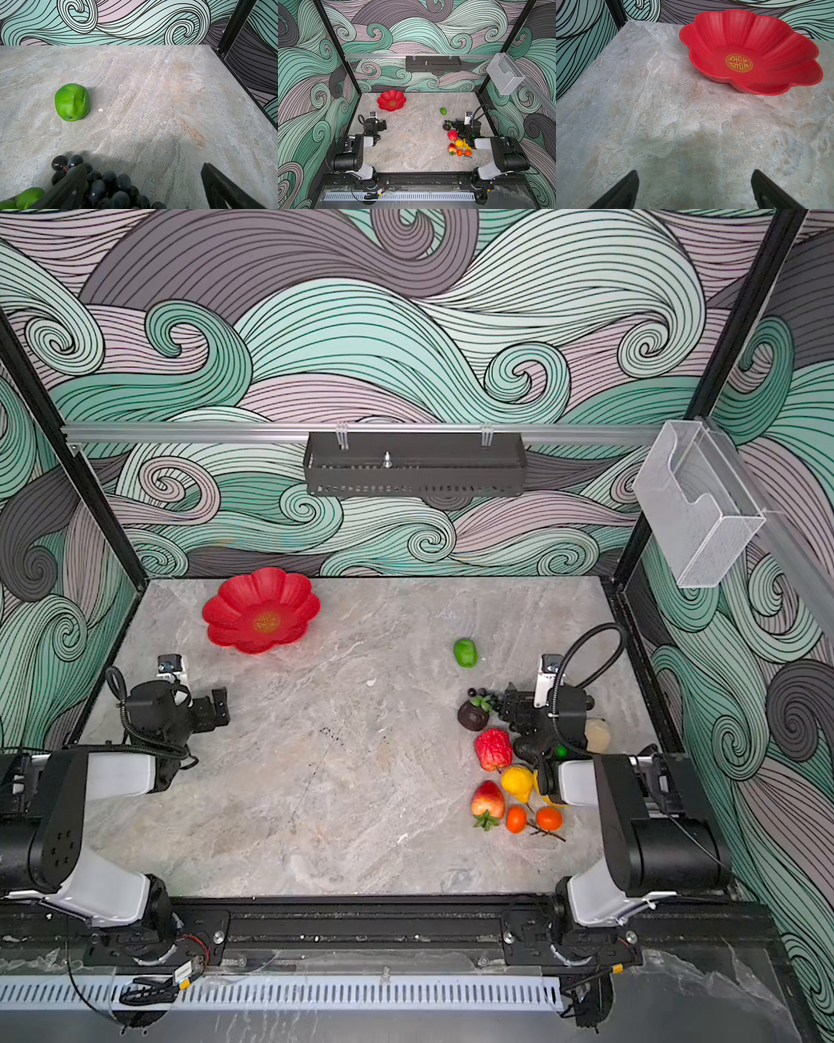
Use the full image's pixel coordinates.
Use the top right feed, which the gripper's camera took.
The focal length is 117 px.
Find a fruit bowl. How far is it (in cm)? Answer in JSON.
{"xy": [765, 36], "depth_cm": 28.2}
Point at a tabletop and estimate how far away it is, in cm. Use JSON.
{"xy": [657, 117], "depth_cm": 18.5}
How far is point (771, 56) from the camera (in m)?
0.271
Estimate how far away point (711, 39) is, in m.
0.288
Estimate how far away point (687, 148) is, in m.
0.162
